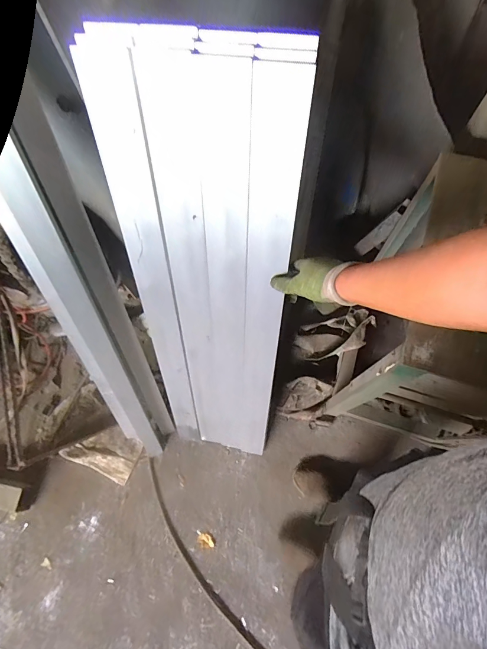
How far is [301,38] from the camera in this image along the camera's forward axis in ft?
1.435

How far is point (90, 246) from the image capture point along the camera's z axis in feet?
2.322

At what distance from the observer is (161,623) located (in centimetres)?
110.3

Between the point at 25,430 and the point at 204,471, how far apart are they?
696mm

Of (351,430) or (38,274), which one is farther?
(351,430)

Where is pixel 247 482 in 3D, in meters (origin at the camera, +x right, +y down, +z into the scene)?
(0.016, 0.556, 1.236)

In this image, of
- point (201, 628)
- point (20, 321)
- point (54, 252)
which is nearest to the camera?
point (54, 252)

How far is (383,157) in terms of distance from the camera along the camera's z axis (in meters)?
1.264

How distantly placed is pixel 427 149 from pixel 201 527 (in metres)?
1.488

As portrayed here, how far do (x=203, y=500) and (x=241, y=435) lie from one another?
0.275m

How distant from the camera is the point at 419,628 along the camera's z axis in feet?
0.856

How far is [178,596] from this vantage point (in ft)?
3.674

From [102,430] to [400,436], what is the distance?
3.532 ft

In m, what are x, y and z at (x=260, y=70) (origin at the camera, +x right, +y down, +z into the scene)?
(0.022, -0.326, 0.450)

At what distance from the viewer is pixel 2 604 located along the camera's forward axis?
3.681 ft

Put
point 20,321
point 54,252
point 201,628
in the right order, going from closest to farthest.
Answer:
point 54,252 < point 201,628 < point 20,321

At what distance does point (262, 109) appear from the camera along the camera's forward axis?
490 millimetres

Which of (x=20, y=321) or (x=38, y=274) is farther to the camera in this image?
(x=20, y=321)

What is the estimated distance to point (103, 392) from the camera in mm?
1018

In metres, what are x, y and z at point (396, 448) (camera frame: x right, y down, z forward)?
(0.549, 0.444, 1.259)

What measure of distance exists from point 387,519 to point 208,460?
1010mm

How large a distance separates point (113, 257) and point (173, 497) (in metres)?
0.845
